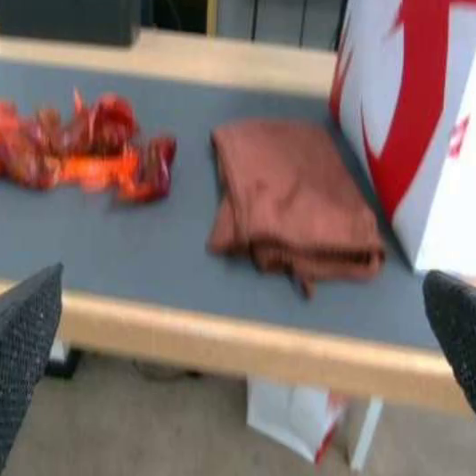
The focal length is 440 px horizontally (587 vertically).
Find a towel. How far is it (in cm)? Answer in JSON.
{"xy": [293, 196], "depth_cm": 33.2}
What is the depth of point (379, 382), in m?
0.255
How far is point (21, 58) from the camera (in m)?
0.632
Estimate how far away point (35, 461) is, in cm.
106.3
